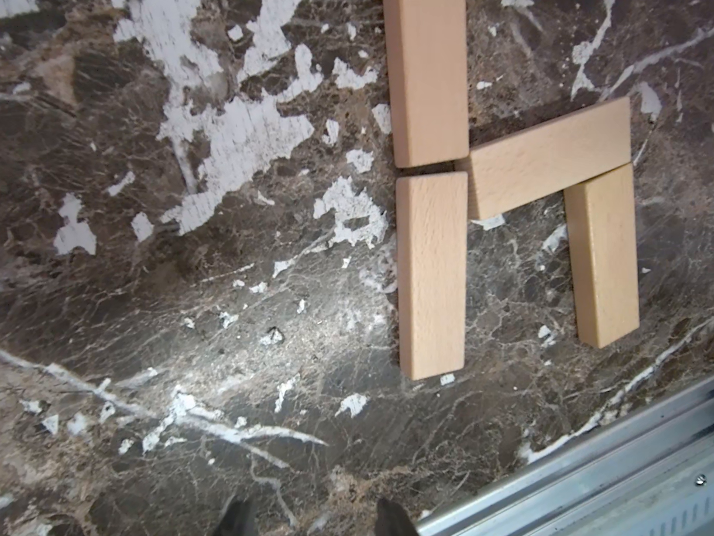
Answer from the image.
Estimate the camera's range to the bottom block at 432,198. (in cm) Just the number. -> 17.0
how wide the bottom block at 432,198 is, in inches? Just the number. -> 1.2
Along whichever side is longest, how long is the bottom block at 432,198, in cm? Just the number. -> 8.8
